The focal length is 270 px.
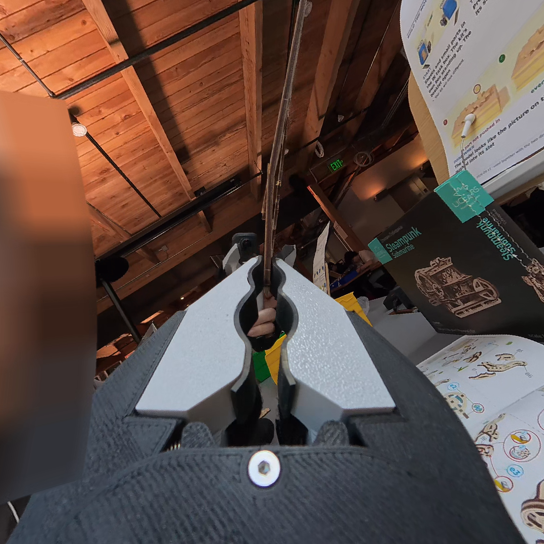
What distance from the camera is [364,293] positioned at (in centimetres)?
455.9

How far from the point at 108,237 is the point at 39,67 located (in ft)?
8.226

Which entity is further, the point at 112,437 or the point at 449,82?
the point at 449,82

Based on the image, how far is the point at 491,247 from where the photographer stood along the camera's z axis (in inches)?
9.36

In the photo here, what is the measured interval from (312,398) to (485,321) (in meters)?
0.323

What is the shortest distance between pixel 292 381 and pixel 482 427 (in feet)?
0.701

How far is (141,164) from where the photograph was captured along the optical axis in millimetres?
3409

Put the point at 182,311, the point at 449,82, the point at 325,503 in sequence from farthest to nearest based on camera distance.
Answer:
the point at 449,82
the point at 182,311
the point at 325,503

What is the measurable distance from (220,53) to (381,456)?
3650 millimetres

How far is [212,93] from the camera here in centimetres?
320.3

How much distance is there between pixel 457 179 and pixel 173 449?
301 millimetres

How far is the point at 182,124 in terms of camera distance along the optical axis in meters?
3.283

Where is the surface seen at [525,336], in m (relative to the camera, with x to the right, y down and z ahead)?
(0.246, 0.064, 0.260)

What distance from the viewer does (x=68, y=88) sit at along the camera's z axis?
229.1 centimetres

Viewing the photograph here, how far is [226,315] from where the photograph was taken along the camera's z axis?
0.092m

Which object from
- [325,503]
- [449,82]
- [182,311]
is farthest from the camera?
[449,82]

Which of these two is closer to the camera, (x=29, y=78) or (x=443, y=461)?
(x=443, y=461)

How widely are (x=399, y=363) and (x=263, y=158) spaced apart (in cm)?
539.8

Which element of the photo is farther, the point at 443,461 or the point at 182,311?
the point at 182,311

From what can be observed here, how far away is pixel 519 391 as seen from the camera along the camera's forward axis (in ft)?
0.680

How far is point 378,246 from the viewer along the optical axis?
1.321 ft

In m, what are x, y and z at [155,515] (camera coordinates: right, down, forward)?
(-0.019, 0.041, 0.043)

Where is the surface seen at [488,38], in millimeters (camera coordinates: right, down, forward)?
(215, -231, 279)
